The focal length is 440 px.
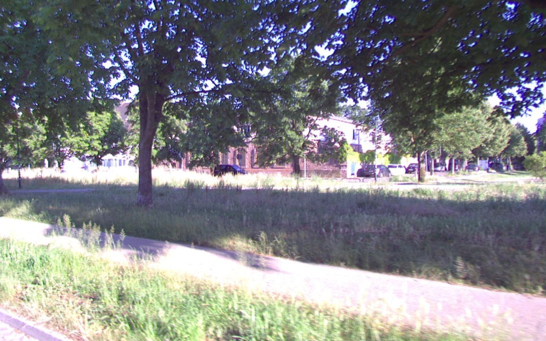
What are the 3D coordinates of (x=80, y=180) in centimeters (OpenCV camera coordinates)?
(-1463, 76, 3195)

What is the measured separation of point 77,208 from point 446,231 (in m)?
9.96

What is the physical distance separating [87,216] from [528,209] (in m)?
9.74

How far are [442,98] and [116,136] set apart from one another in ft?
162

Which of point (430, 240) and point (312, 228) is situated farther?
point (312, 228)

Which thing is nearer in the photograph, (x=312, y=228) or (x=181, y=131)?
(x=312, y=228)

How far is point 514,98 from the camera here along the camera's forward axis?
10.4 meters

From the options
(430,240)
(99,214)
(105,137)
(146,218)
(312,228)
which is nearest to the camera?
(430,240)

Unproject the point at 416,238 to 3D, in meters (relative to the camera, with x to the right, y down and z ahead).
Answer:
(2.22, 1.03, 7.28)

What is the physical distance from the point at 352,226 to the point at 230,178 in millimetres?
19635

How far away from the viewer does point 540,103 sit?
1045cm

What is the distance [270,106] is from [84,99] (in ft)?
26.7

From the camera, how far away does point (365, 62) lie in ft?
27.6

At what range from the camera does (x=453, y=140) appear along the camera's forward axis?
33.1 meters

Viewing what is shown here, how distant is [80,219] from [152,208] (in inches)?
71.2

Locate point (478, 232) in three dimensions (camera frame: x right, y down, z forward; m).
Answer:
(3.15, 0.93, 7.34)

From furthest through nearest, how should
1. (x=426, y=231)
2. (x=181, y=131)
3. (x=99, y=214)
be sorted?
(x=181, y=131) > (x=99, y=214) > (x=426, y=231)

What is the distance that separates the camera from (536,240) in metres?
6.82

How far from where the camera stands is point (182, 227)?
8.53m

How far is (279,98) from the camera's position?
45.9ft

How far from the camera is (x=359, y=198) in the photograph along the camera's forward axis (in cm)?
1516

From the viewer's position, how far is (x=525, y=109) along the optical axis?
10.7 metres
